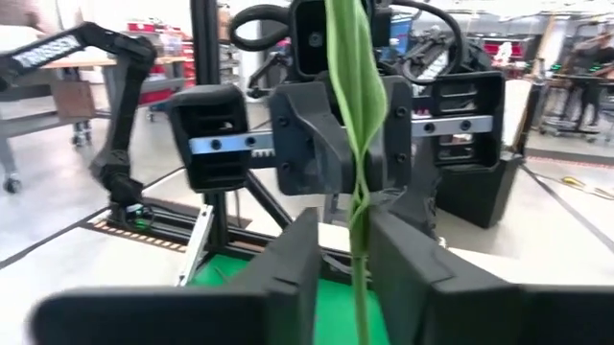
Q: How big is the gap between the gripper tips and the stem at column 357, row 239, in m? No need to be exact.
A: 0.01 m
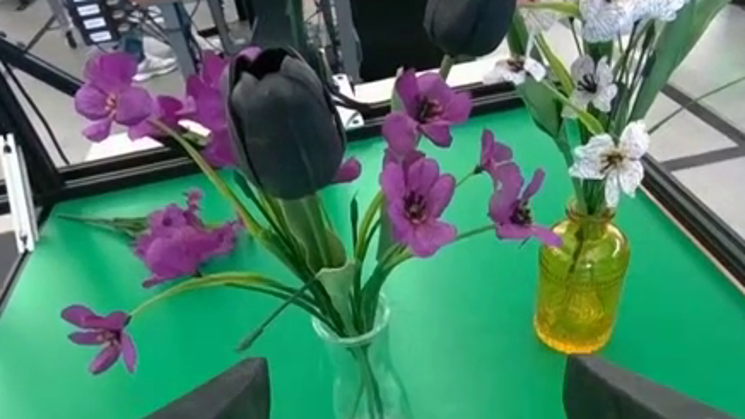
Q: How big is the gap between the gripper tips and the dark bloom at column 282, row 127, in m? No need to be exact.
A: 0.08 m
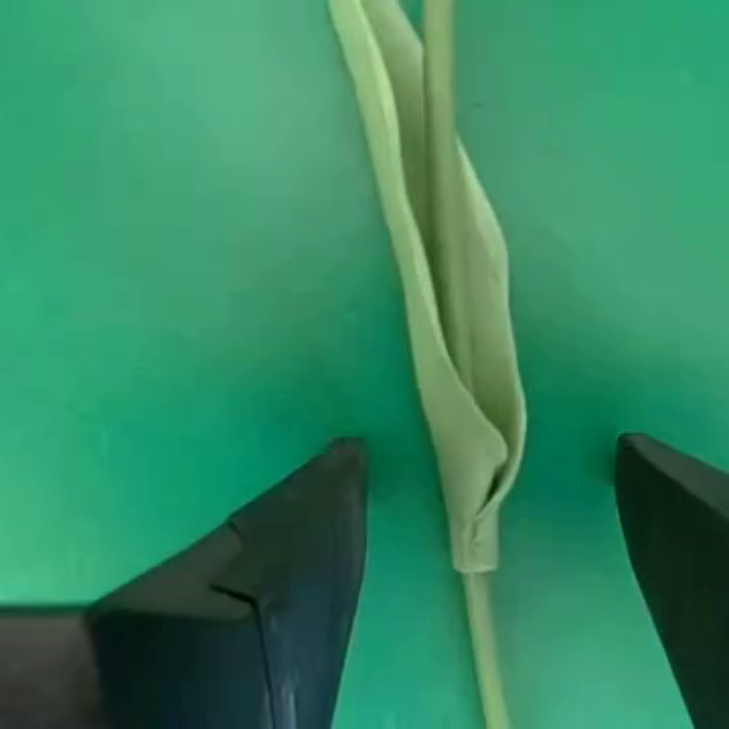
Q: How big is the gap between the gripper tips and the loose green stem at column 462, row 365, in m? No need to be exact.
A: 0.02 m
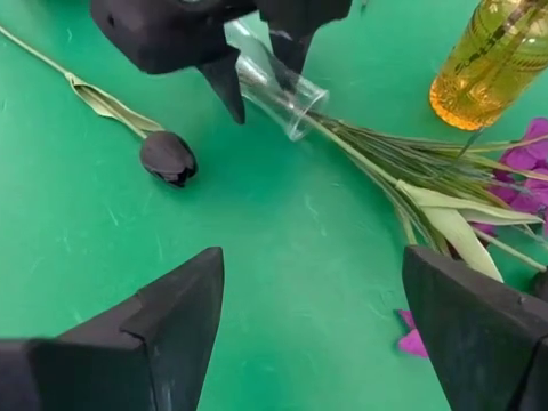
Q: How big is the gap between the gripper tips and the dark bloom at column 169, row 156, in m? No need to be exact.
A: 0.19 m
